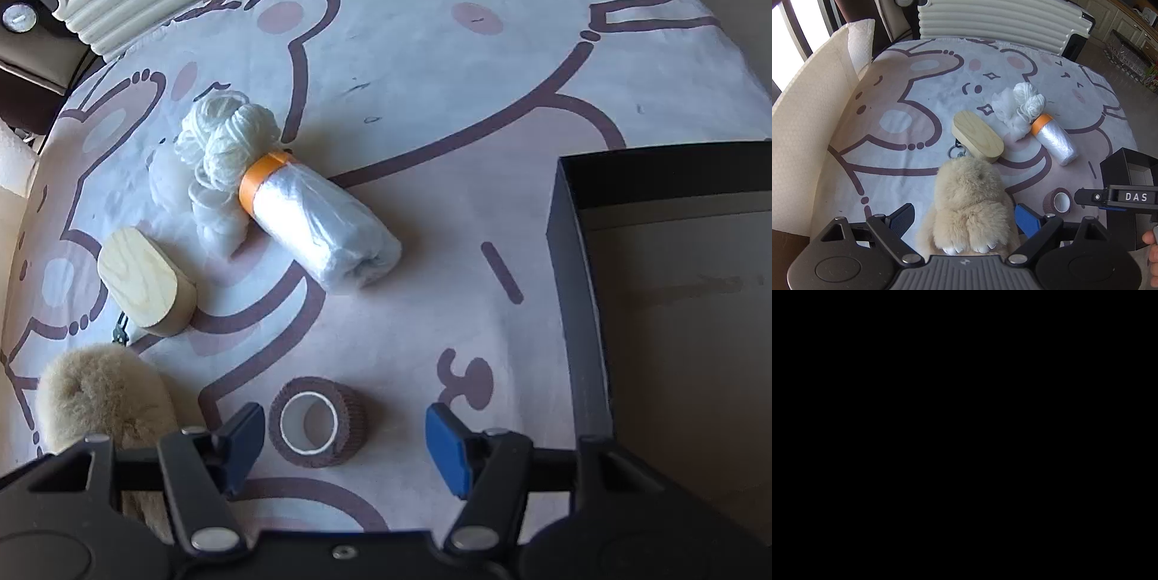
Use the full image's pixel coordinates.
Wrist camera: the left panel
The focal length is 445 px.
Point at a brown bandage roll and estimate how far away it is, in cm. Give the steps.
Pixel: (319, 420)
Edges: (316, 467), (320, 377)
Span in the image = sqrt((320 - 316)**2 + (467 - 377)**2) = 90 px
Physical span ~ 4.2 cm
Depth = focal length * physical span / span in the image = 445 * 4.2 / 90 = 20.8 cm
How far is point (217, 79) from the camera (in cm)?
33.9
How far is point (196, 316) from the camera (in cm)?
27.0
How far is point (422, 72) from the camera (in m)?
0.264
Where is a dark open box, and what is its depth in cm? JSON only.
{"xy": [697, 307], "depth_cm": 17.0}
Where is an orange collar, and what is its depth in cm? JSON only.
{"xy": [261, 178], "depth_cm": 22.9}
